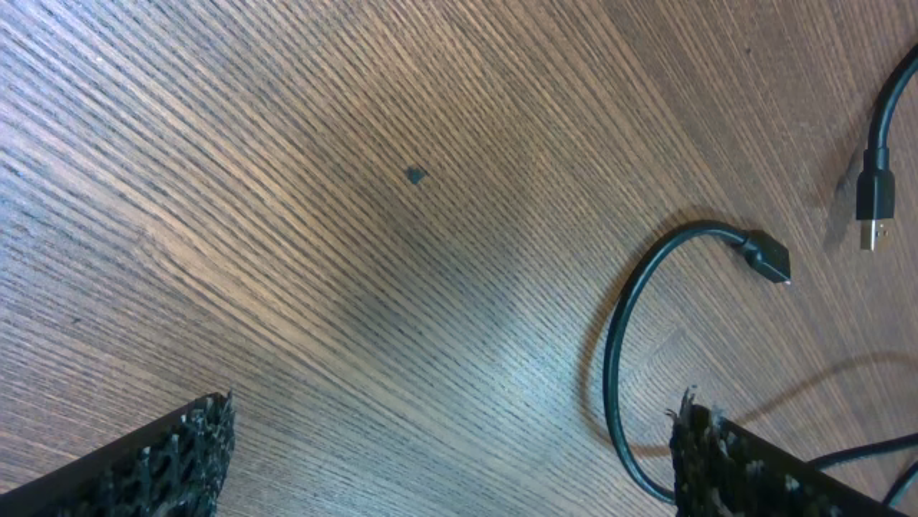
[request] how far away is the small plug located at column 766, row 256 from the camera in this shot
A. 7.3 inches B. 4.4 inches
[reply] A.
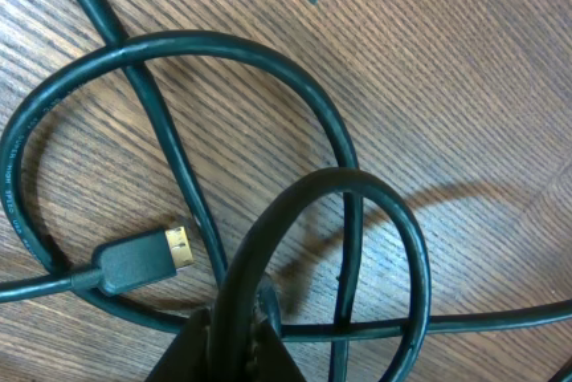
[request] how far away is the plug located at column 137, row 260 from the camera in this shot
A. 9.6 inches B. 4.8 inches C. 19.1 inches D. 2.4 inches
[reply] B.
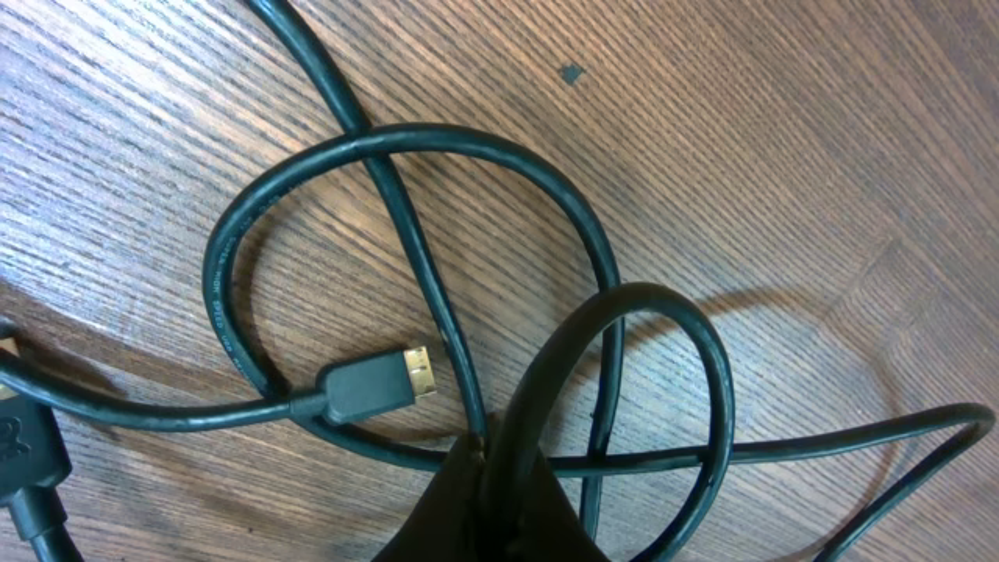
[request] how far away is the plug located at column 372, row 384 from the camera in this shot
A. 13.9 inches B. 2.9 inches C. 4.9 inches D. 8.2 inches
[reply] C.
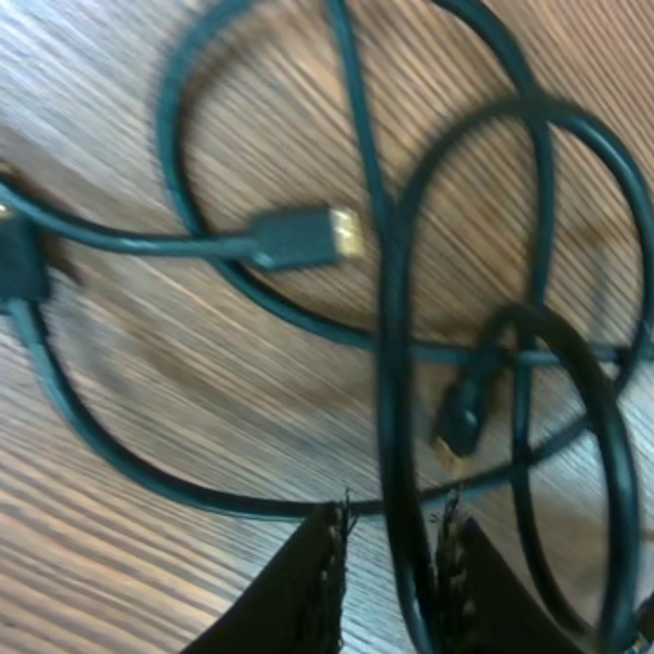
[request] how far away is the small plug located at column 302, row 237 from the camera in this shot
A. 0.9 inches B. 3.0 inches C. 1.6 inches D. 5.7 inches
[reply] D.
